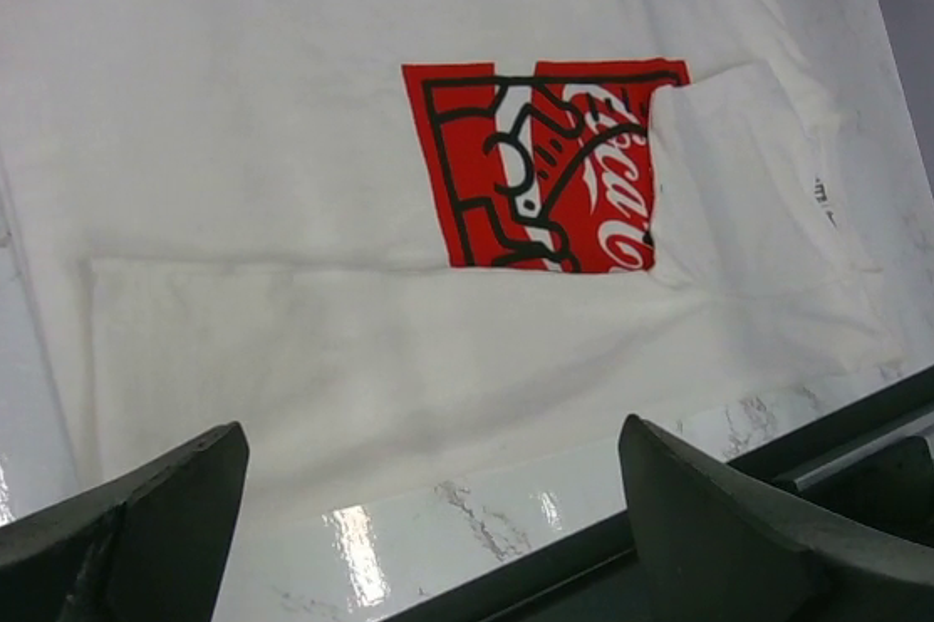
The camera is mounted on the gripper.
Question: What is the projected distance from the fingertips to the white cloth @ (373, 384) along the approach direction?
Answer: 0.143 m

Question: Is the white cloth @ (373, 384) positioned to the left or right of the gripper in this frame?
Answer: left

